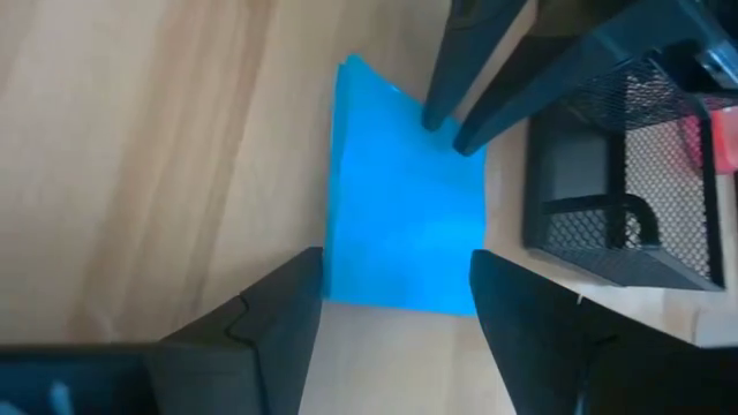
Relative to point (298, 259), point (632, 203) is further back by 6 centimeters.
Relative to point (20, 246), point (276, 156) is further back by 3 centimeters.
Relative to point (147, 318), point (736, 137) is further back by 29 centimeters.
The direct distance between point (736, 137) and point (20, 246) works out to 52 centimeters.
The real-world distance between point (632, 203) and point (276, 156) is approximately 14 centimeters.
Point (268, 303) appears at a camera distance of 7 centimeters.
